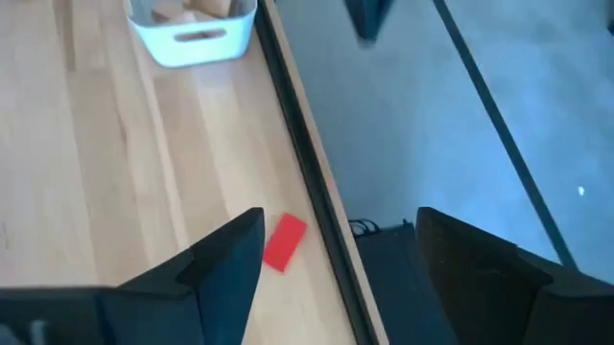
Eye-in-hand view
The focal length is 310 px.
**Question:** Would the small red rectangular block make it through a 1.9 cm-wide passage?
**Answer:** nope

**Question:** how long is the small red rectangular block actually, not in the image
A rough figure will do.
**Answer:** 6 cm

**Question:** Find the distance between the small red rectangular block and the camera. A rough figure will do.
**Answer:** 37 cm

